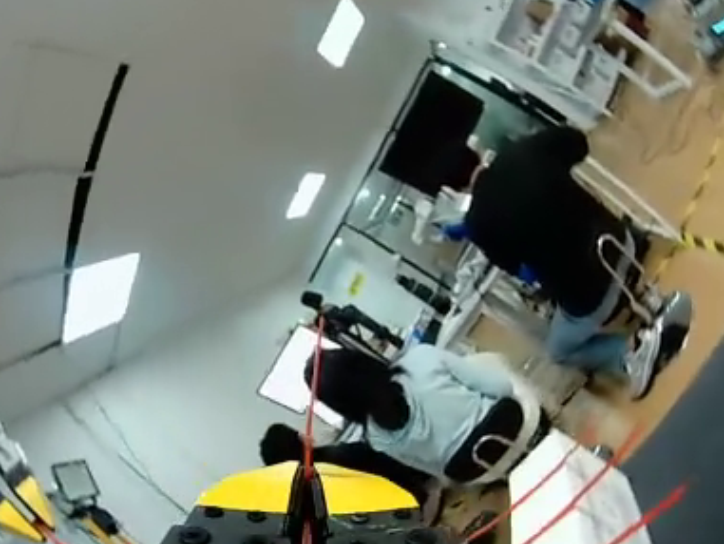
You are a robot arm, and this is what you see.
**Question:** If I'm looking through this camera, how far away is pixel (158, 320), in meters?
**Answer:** Roughly 3.22 metres

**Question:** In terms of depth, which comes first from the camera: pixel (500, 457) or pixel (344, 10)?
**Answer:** Pixel (500, 457)

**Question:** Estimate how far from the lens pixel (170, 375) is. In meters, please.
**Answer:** Roughly 3.18 metres

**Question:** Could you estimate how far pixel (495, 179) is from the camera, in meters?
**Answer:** Roughly 1.28 metres

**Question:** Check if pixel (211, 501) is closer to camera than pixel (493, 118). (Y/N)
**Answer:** Y

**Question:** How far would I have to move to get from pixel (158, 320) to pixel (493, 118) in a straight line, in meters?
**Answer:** Roughly 4.85 metres

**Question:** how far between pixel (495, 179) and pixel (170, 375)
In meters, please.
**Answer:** Roughly 3.11 metres

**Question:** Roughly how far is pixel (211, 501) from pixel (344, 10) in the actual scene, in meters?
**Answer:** Roughly 3.76 metres

